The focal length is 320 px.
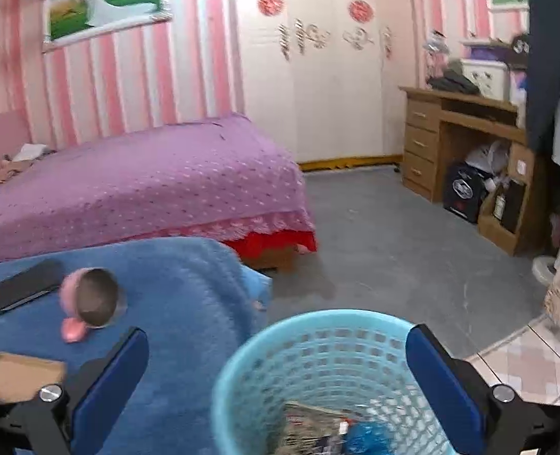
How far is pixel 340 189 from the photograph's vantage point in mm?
2188

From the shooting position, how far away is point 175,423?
0.231 metres

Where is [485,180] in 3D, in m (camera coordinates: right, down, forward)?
(1.183, -0.280, 1.520)

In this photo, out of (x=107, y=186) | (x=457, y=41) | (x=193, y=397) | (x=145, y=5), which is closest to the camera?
(x=193, y=397)

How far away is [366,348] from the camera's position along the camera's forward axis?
1.202 ft

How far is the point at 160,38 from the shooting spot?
2348 mm

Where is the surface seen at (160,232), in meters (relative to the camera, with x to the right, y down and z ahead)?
(-0.420, 0.016, 1.050)

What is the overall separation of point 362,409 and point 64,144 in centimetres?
325.8

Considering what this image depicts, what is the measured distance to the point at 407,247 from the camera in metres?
1.429

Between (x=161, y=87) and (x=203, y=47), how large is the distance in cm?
53.9

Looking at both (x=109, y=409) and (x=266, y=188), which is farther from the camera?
(x=266, y=188)

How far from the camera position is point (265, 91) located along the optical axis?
7.323ft

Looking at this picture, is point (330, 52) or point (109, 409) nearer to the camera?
point (109, 409)

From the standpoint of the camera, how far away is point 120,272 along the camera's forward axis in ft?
1.441

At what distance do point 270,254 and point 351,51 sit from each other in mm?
1943

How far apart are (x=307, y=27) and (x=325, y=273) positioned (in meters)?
1.918

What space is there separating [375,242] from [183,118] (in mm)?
2143

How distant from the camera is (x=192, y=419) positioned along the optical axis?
23.8cm

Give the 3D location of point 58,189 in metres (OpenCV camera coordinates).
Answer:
(-0.912, -0.164, 1.059)

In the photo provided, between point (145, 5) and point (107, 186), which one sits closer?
point (107, 186)

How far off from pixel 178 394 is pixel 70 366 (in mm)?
148

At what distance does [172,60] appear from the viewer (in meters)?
2.473

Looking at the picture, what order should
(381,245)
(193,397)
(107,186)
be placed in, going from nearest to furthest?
(193,397) < (107,186) < (381,245)
